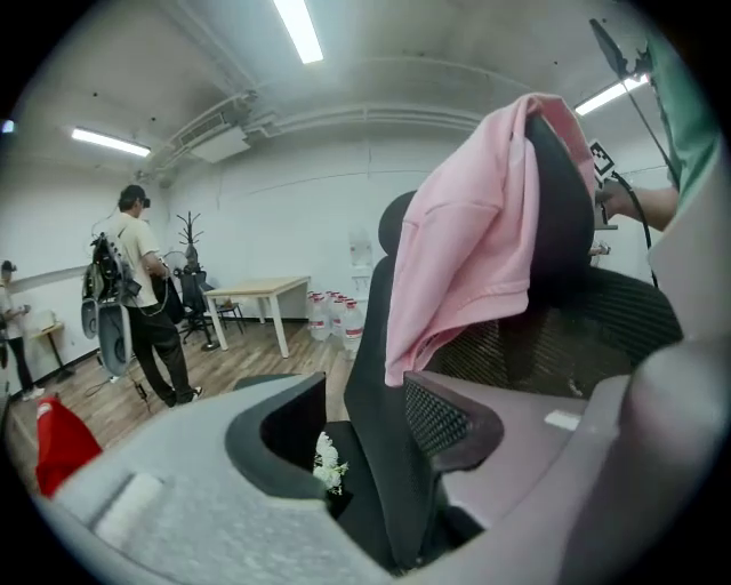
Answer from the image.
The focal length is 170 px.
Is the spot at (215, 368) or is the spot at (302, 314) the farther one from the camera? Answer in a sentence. The spot at (302, 314) is deeper.
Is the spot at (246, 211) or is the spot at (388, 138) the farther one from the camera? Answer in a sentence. The spot at (246, 211) is deeper.
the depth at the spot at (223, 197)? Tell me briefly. Depth: 2.38 meters.
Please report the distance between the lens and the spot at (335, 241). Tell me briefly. Depth: 2.44 meters.
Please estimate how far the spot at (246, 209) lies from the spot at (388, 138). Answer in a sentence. I get 2.55 meters.
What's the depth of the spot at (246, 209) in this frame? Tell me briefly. Depth: 2.41 meters.
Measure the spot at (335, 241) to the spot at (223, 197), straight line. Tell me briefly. approx 2.36 meters
